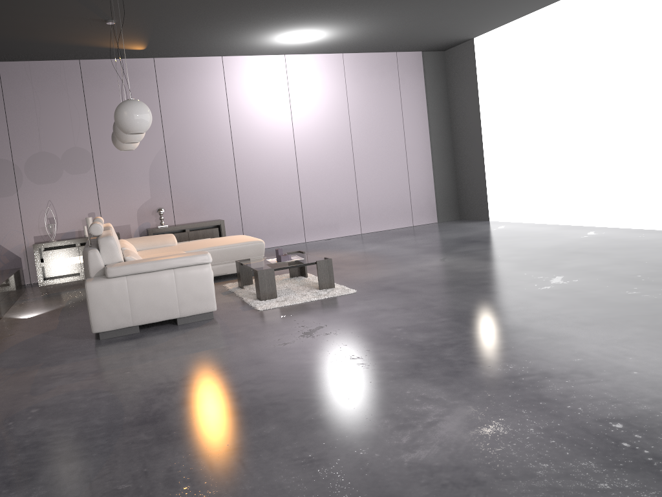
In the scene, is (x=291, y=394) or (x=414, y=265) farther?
(x=414, y=265)

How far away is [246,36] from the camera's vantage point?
25.2ft

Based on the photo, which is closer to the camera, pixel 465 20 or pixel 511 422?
pixel 511 422

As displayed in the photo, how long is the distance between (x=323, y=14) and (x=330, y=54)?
2.30 metres

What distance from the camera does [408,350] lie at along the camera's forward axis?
3253 millimetres

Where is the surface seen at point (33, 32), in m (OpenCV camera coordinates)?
(-3.37, -2.13, 6.48)

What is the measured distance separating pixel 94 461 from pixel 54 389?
114cm

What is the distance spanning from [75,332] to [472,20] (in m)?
6.55

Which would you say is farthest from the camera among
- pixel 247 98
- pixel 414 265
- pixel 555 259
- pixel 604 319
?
pixel 247 98

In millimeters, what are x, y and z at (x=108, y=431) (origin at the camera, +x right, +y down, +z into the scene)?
(-997, 947, 2564)

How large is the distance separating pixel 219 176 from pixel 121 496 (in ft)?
23.0

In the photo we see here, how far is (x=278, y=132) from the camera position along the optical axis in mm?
9053

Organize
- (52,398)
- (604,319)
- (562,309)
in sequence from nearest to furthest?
(52,398) < (604,319) < (562,309)

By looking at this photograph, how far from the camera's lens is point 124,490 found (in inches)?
80.0

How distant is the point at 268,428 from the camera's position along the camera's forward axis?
242 centimetres

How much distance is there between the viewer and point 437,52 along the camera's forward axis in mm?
10089

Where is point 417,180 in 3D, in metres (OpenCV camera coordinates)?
(1.51, -0.69, 10.00)

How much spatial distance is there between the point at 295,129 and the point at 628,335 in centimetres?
675

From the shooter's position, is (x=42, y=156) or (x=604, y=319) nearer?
(x=604, y=319)

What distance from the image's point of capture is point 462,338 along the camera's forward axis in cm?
336

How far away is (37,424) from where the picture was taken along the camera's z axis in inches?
108

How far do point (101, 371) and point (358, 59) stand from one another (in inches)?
285

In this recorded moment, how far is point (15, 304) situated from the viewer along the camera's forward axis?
20.6 feet
